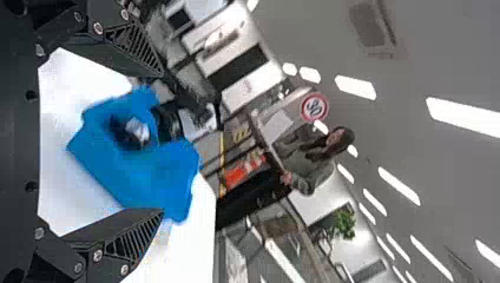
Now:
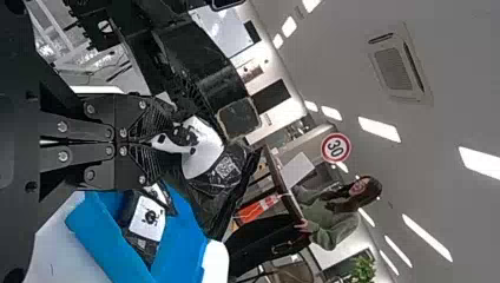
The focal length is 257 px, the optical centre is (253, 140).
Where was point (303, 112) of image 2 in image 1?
[282, 77]
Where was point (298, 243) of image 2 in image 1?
[280, 192]
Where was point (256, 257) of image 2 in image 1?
[243, 211]
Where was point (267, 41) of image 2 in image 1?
[240, 3]
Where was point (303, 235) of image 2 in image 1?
[286, 187]
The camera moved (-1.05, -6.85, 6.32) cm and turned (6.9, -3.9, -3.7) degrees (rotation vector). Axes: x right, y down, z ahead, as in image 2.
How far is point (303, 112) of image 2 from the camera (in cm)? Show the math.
In image 1: (282, 77)
Lens distortion: small
Without the rotation = (282, 77) rotated by (-6.9, 3.9, 3.7) degrees = (302, 111)
Disparity in x = 302 − 303 = -1 px, too small to triangulate
Estimated depth ≈ 722.8 cm
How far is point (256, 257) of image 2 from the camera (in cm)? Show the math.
In image 1: (243, 211)
Lens distortion: small
Without the rotation = (243, 211) rotated by (-6.9, 3.9, 3.7) degrees = (255, 245)
Disparity in y = 245 − 257 = -12 px
Pixels from centre = 245 − 140 = 105 px
Depth = (focal length × move down − pixels from centre × move ahead) ÷ disparity = (257 × (-6.85) − 105 × 6.32) ÷ (-12) = (-1760.45 − 663.6) ÷ (-12) = -2424.05 ÷ (-12) = 202.0 cm
